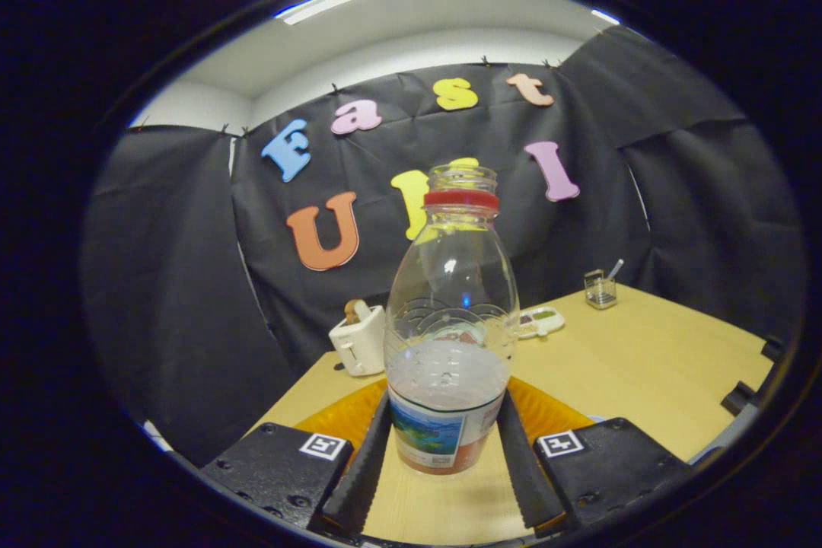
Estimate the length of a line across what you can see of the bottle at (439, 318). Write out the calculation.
Real span ≈ 5.7 cm
Opposite edges: (387, 314), (517, 325)
Apparent span = √((517 - 387)² + (325 - 314)²) = 130 px
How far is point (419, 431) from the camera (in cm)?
10.1
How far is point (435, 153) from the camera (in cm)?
87.8
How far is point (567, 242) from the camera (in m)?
0.884
